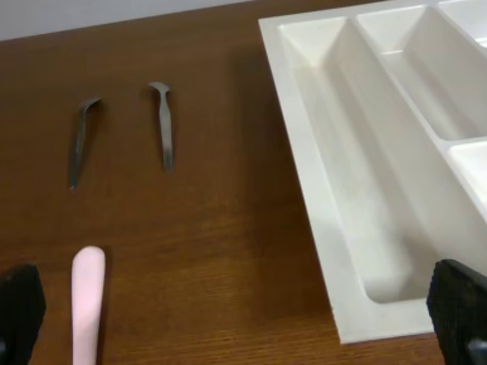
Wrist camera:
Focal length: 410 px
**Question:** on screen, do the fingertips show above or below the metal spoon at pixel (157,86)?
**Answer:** Below.

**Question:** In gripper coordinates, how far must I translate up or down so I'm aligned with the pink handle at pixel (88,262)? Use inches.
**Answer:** 4.8 inches down.

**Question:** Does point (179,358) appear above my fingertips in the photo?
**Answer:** No.

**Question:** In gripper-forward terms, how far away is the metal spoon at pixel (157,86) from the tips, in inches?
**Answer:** 13.6 inches.

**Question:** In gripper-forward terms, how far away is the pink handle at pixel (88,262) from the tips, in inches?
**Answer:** 5.4 inches.

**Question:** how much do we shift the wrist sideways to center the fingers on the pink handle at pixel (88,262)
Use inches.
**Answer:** 4.0 inches to the left.

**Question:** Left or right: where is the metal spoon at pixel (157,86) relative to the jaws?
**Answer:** Left.

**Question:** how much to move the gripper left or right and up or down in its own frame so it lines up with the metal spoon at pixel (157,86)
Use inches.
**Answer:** 3.4 inches to the left, then 2.7 inches down.

